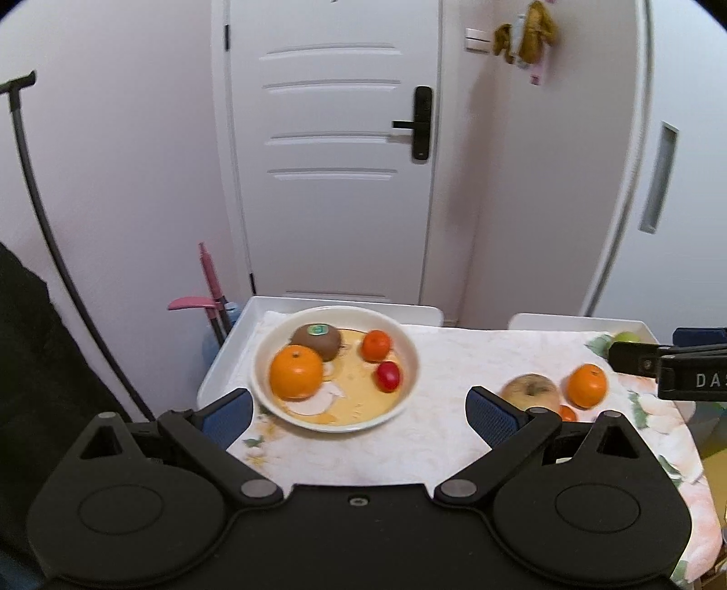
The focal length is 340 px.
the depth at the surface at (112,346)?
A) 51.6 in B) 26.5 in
B)
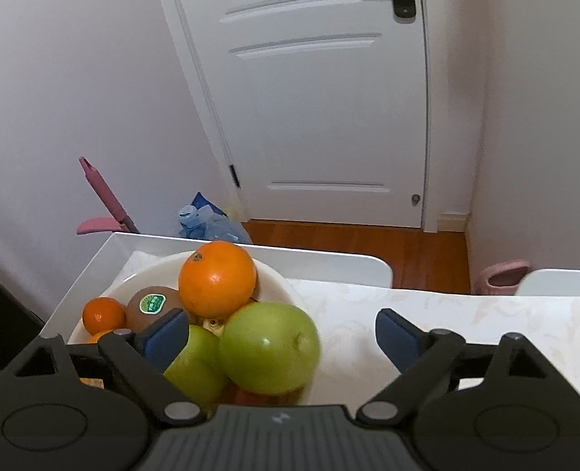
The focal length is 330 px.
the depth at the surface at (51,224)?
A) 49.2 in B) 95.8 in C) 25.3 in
C)
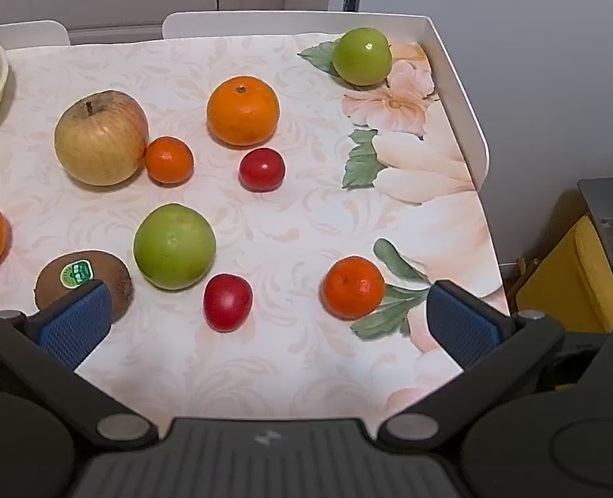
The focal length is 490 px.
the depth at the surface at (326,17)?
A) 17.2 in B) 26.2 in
A)
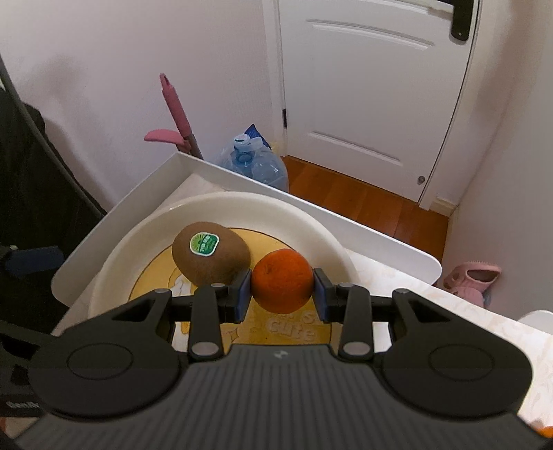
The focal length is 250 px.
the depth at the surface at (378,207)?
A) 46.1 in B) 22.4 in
A)
